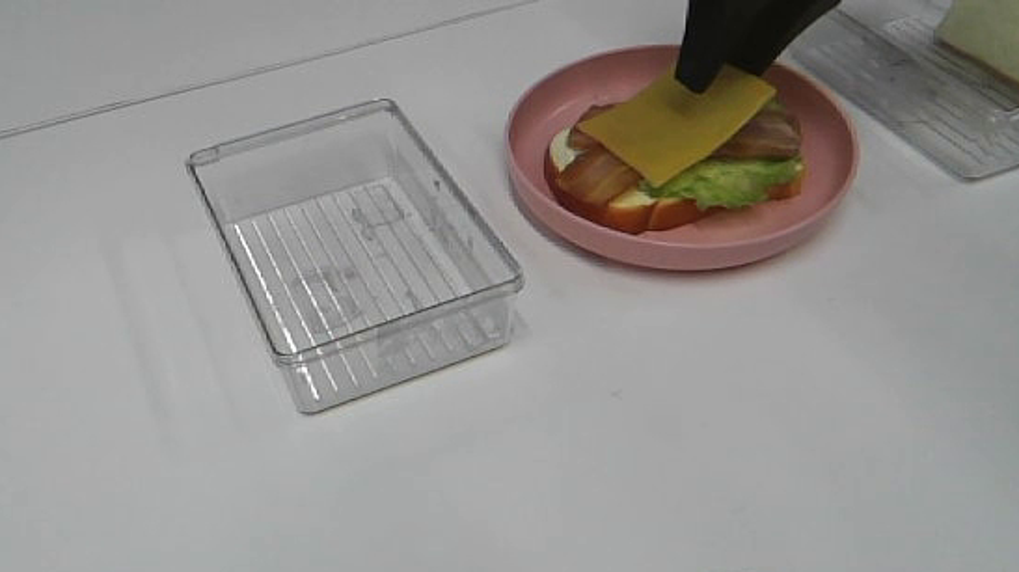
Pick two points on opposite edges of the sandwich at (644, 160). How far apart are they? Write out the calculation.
Actual span ≈ 15.4 cm
Edge pixels: (547, 185), (796, 122)
Span in the image = √((796 - 547)² + (185 - 122)²) = 257 px
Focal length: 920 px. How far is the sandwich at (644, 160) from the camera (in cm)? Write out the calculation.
Distance from the camera = focal length × actual span / span in the image = 920 × 15.4 / 257 = 55.1 cm
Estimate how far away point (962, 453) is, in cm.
43.5
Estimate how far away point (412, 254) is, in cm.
54.9
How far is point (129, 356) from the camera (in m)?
0.51
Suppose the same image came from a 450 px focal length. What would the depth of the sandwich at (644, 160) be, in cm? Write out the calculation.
Distance from the camera = focal length × actual span / span in the image = 450 × 15.4 / 257 = 27.0 cm
